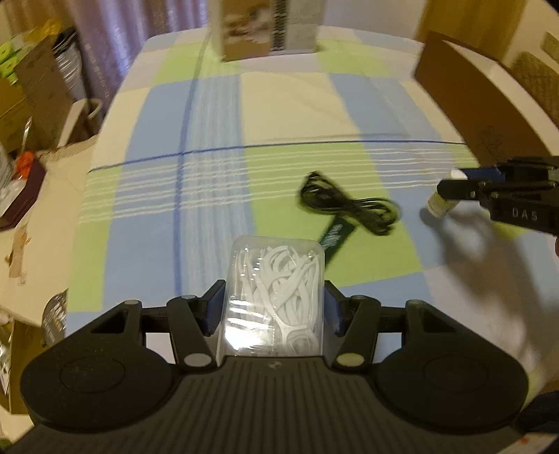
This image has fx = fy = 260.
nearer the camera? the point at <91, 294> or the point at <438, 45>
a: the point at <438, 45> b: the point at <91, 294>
b: the point at <91, 294>
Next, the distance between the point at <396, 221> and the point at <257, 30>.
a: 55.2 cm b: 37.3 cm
b: 37.3 cm
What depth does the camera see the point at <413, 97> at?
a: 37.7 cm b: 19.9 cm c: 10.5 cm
a: 37.7 cm
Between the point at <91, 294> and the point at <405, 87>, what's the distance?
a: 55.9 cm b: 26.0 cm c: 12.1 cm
a: 55.9 cm
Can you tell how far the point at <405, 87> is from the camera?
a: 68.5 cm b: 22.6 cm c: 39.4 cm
c: 39.4 cm
